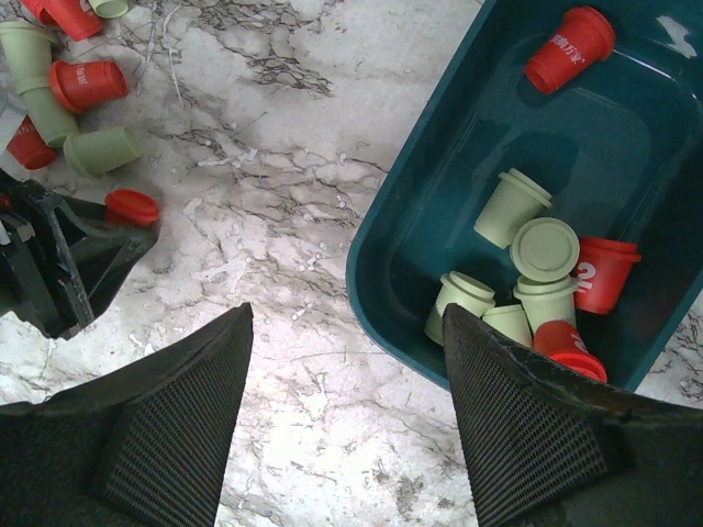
Ignoring sideways offset, the dark teal storage basket at (439, 154) is ahead of the fingertips along the tool axis by 16 cm.
Laterally, the dark teal storage basket at (439, 154) lies away from the gripper tips by 6 cm right.
